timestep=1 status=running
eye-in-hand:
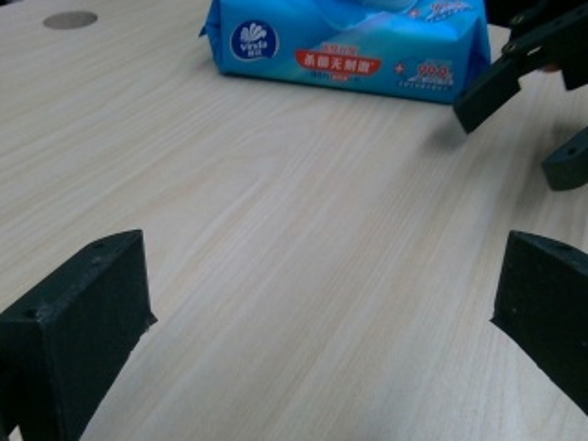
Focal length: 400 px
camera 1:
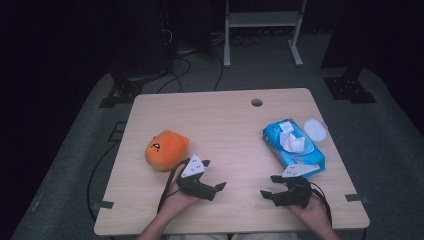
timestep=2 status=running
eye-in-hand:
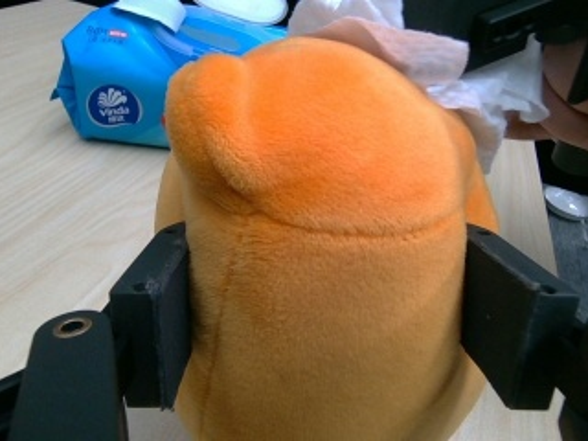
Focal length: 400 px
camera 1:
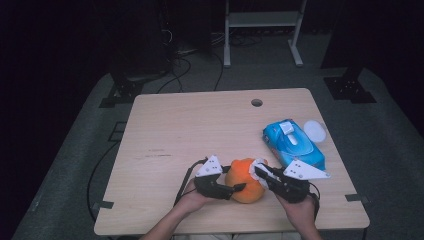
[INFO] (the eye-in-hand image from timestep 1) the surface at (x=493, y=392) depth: 15cm
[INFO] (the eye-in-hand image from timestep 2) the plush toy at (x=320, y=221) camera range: 7cm
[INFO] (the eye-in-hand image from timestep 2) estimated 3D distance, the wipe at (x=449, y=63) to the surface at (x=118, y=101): 22cm
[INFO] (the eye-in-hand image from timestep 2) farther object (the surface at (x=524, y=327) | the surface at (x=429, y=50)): the surface at (x=429, y=50)
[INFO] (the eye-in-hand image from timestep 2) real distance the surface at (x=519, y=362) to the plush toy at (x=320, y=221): 4cm
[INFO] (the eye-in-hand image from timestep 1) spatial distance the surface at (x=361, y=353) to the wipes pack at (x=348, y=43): 21cm
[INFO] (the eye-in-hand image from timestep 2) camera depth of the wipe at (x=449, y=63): 10cm
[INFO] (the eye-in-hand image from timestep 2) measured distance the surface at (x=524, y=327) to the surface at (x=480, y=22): 7cm
